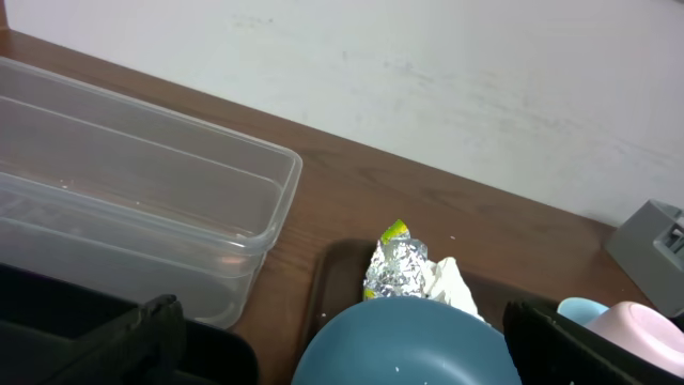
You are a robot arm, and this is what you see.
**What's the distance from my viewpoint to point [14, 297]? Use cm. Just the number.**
20.2

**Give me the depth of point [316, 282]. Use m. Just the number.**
0.319

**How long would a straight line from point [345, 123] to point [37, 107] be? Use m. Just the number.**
0.408

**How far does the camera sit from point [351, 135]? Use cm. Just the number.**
60.8

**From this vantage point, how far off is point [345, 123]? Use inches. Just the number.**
23.5

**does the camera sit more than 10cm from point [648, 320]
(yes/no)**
Yes

